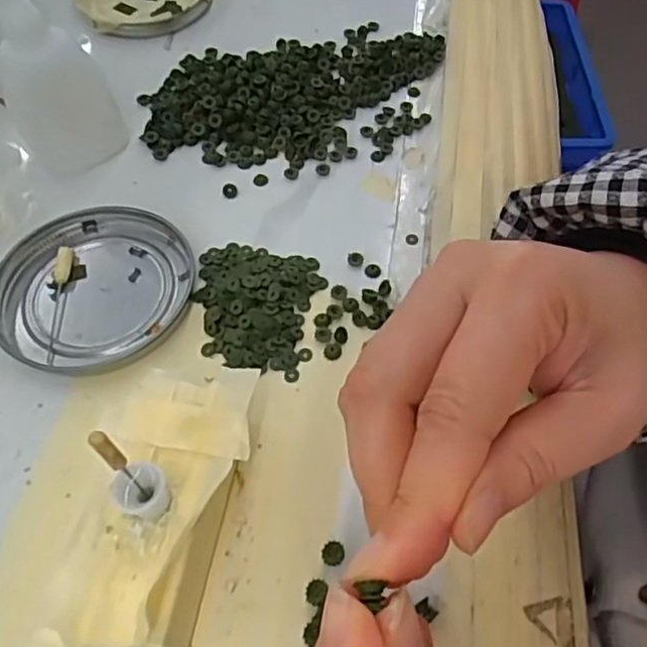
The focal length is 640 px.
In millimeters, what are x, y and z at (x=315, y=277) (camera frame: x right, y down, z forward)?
(-3, -21, 287)

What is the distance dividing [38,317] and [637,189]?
0.24 meters

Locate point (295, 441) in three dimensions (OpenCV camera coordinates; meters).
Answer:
(-0.009, 0.044, 0.253)

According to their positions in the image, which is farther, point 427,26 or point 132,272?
point 427,26

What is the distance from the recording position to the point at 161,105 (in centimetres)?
34.3

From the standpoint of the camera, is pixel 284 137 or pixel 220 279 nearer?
pixel 220 279

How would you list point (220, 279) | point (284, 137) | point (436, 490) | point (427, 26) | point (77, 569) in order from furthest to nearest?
point (427, 26) → point (284, 137) → point (220, 279) → point (77, 569) → point (436, 490)

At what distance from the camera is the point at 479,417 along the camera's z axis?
0.490 ft

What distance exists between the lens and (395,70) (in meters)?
0.35

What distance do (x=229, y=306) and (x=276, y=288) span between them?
2.1cm

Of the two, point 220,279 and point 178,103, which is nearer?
point 220,279

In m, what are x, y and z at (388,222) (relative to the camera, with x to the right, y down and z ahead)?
(0.032, -0.050, 0.304)

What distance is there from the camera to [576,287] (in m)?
0.16

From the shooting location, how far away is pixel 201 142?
33.1 centimetres

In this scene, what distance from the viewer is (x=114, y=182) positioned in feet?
1.06

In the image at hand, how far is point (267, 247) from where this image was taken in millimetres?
300

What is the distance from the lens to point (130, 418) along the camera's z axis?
227 millimetres

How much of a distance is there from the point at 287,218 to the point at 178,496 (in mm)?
140

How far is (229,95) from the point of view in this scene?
1.089 feet

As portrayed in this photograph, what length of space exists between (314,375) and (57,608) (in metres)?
0.11

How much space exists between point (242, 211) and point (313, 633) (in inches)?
7.15

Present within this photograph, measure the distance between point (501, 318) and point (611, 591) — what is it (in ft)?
0.65

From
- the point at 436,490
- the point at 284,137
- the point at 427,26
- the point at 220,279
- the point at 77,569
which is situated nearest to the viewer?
the point at 436,490
